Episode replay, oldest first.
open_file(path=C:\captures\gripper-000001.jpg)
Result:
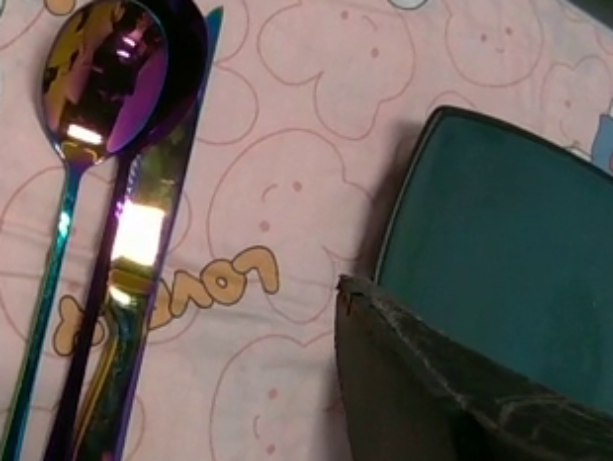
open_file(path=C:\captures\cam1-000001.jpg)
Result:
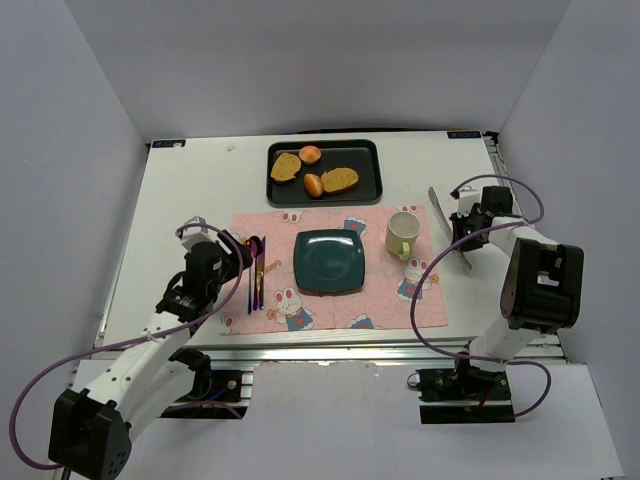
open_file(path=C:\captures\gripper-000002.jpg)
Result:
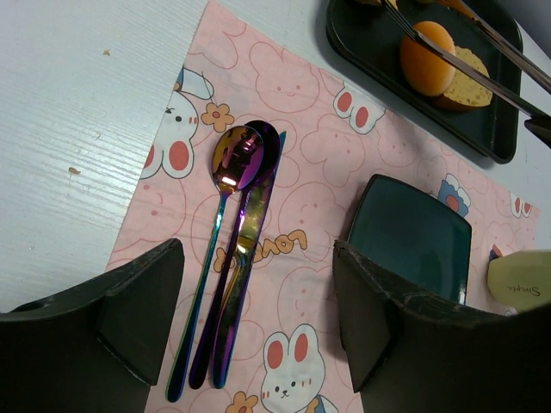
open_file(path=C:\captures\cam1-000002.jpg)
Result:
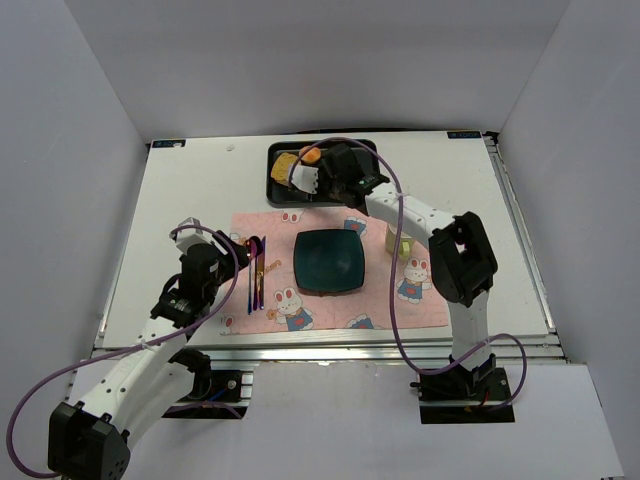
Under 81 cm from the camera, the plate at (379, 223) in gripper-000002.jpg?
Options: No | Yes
Yes
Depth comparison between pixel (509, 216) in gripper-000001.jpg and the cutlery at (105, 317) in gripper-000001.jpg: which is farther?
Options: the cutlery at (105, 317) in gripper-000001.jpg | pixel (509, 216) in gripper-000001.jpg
pixel (509, 216) in gripper-000001.jpg
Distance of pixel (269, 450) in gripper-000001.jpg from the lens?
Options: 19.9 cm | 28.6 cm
28.6 cm
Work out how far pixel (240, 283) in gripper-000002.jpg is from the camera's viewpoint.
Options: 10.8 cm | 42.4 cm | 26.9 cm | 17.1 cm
26.9 cm
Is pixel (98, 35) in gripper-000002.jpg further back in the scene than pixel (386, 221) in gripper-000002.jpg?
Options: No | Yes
No
